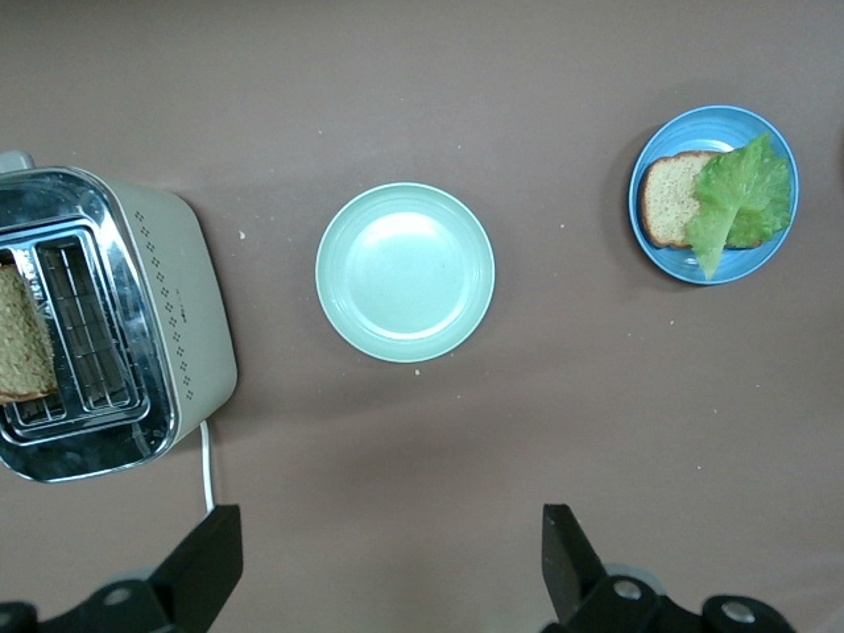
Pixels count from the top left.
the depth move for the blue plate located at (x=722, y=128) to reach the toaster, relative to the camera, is closer
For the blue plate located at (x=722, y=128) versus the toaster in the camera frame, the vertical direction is up.
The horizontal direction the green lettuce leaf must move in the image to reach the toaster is left.
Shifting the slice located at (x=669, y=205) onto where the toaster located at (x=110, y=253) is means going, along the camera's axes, 52.0 centimetres left, 7.8 centimetres down and 17.6 centimetres back.
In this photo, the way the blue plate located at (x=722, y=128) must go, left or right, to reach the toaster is left.
